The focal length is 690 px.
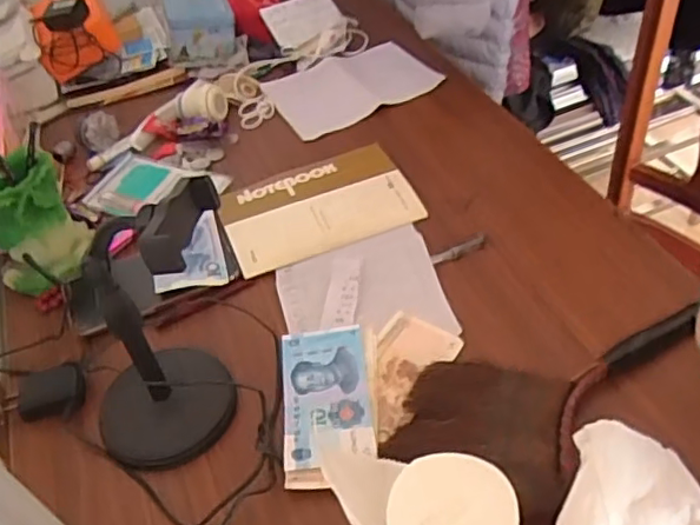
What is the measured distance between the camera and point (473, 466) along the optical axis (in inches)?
15.09

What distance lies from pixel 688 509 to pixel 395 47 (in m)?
0.741

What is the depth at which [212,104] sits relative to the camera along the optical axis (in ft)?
2.805

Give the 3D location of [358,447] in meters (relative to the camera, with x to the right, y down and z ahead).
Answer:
(0.007, 0.141, 0.520)

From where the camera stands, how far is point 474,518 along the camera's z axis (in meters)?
0.363

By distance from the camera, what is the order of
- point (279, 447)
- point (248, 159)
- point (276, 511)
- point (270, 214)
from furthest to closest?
point (248, 159) > point (270, 214) > point (279, 447) > point (276, 511)

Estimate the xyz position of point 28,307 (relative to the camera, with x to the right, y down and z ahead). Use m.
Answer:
(-0.315, 0.044, 0.672)

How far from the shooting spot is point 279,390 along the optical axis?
1.903ft

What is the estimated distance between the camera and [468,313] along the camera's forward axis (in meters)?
0.620

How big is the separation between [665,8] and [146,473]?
3.006 feet

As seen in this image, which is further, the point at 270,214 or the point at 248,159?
the point at 248,159

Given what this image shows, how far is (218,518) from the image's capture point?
0.486m

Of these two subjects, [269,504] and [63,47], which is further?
[63,47]

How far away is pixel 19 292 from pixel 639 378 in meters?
0.578

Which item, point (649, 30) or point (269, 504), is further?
point (649, 30)

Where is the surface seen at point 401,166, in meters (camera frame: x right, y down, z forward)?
(0.057, -0.107, 0.764)

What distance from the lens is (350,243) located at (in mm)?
698

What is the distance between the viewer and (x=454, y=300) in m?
0.631

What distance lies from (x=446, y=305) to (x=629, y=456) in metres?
0.211

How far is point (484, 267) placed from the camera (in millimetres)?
662

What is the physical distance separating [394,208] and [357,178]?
63 mm

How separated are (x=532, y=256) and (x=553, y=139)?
74.5 centimetres

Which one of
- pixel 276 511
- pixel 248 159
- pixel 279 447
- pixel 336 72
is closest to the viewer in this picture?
pixel 276 511
